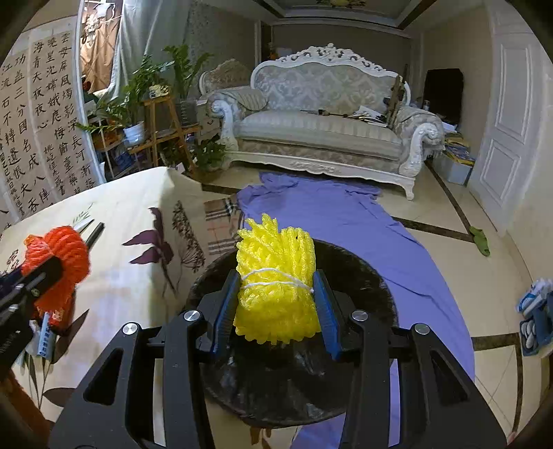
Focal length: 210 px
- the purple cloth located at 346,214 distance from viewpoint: 1.3 m
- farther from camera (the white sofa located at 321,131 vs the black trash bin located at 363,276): the white sofa
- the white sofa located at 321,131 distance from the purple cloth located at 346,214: 0.6 m
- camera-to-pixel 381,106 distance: 1.6 m
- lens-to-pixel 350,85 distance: 1.6 m
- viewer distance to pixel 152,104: 1.0 m
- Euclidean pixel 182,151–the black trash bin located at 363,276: 1.5 m
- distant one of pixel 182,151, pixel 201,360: pixel 182,151
